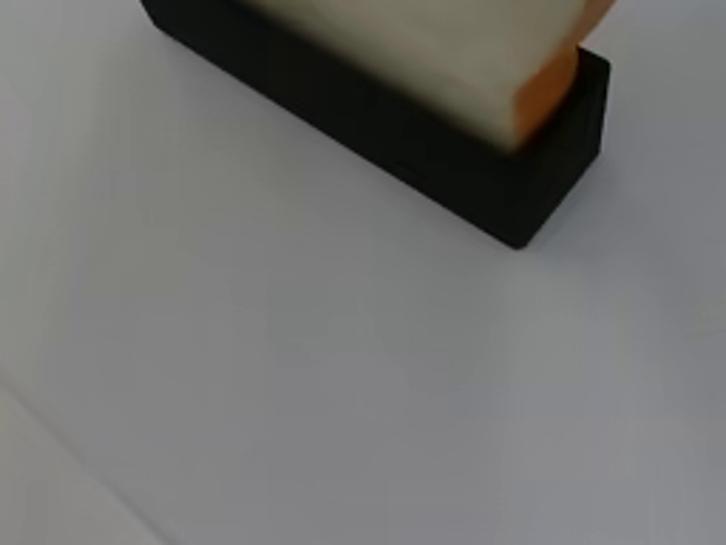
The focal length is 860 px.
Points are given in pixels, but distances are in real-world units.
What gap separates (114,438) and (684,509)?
0.381 feet

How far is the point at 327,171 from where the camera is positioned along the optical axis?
0.20 meters

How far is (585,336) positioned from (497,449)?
0.097ft

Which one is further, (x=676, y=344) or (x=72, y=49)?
(x=72, y=49)

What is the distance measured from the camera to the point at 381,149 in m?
0.19

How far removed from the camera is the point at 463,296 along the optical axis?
18.4 cm

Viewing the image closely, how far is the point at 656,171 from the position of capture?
186 millimetres

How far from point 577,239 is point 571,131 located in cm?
2.8

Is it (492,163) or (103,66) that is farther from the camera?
(103,66)

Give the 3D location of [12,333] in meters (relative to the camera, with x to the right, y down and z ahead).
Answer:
(-0.082, 0.014, 0.203)

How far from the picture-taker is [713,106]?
0.19 m

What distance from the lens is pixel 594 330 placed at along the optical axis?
175 mm

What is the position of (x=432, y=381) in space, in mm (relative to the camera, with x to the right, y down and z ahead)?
(14, 23, 178)

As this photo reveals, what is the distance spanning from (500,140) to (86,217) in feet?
0.35

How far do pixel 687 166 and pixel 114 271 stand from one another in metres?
0.13

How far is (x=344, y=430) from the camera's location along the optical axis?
177 millimetres

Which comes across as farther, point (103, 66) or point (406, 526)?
point (103, 66)

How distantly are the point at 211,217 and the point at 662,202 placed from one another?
102 mm

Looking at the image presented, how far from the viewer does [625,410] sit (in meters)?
0.17

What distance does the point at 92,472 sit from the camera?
185 mm

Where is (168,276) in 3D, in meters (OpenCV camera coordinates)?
(-0.045, 0.001, 0.201)
